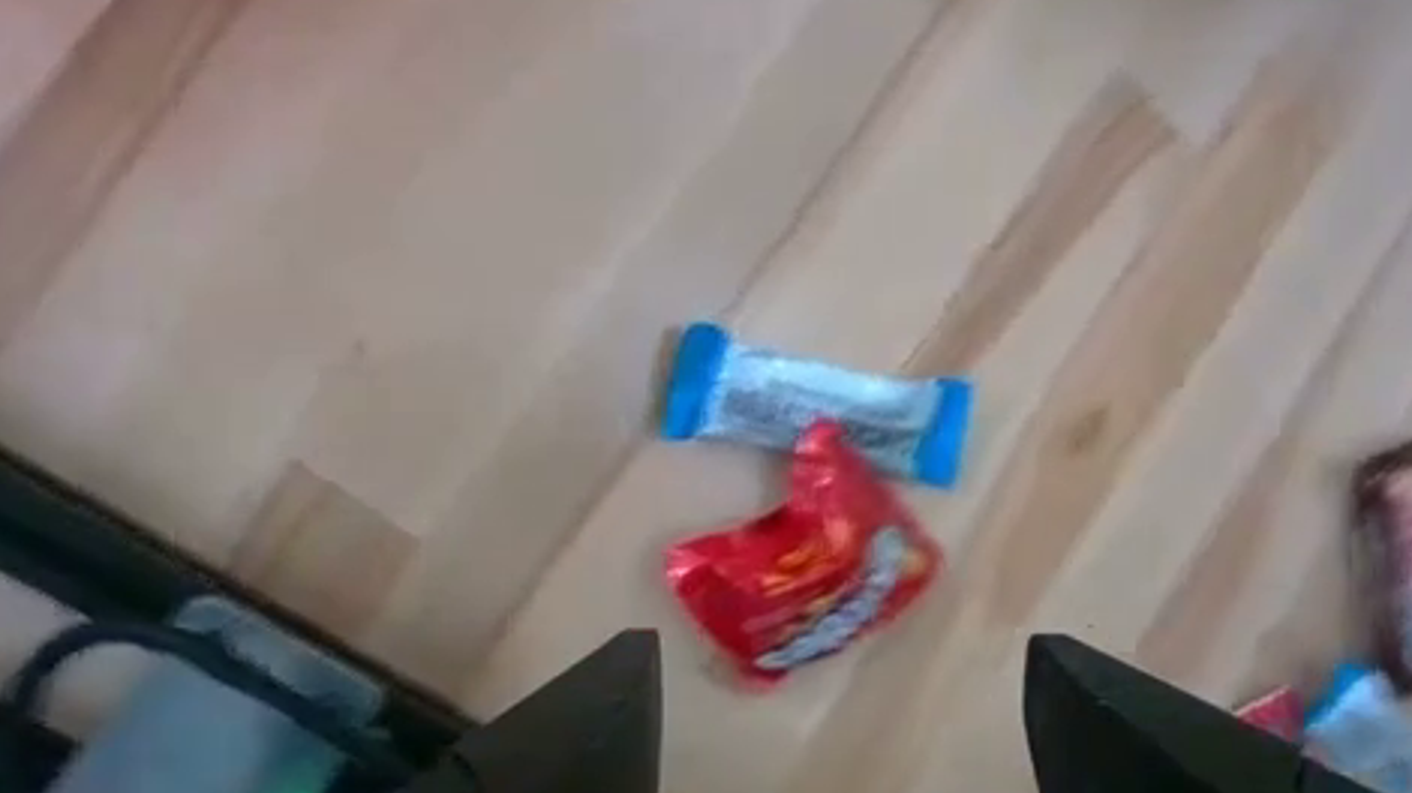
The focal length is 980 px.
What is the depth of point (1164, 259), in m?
0.325
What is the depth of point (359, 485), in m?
0.257
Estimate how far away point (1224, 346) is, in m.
0.336
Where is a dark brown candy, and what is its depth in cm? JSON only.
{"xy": [1407, 482], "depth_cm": 34.8}
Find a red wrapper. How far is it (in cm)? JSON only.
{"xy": [788, 584], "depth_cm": 27.2}
